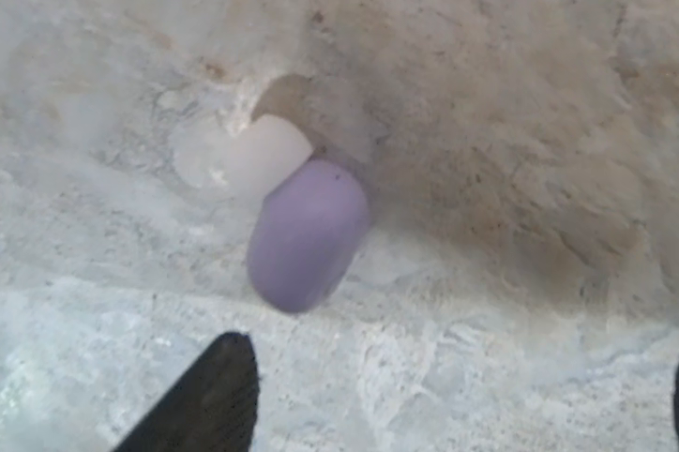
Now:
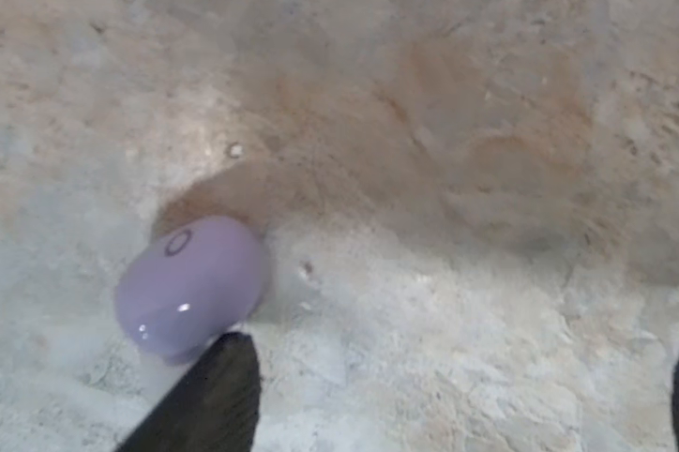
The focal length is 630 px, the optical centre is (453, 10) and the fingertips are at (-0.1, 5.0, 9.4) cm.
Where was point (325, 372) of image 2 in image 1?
[350, 148]
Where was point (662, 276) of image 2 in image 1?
out of view
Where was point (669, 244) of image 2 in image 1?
out of view
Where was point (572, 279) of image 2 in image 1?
[625, 24]
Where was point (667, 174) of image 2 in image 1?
out of view
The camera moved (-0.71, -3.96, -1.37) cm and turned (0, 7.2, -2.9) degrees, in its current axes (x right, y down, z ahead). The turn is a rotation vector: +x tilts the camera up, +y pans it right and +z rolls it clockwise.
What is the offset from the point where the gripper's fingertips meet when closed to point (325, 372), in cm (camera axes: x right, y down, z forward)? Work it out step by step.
Match in image 1: (350, 148)
Lens distortion: small
Corrected for the turn = (350, 148) rotated by (0, -7.2, 2.9) degrees = (259, 145)
Parallax in y = 145 - 372 = -227 px
Pixels from centre = 145 - 10 = 135 px
Depth = (focal length * move down - pixels from centre * move ahead) / parallax = (630 * (-3.96) - 135 * (-1.37)) / (-227) = (-2494.8 - (-184.95)) / (-227) = -2309.85 / (-227) = 10.2 cm
Right of the camera ~ -2.0 cm
Down from the camera ~ 5.5 cm
Offset = (right, down, depth) - fingertips = (-2.0, 5.5, 10.2) - (-0.1, 5.0, 9.4) = (-1.9, 0.5, 0.8) cm
Between the fingers? yes
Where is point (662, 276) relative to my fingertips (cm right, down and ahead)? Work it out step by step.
Match in image 1: out of view, so can't triangulate
Depth by eye ~ 10.6 cm
Right of the camera ~ 3.5 cm
Down from the camera ~ 4.2 cm
Offset = (right, down, depth) - fingertips = (3.5, 4.2, 10.6) - (-0.1, 5.0, 9.4) = (3.6, -0.8, 1.2) cm
Between the fingers? maybe
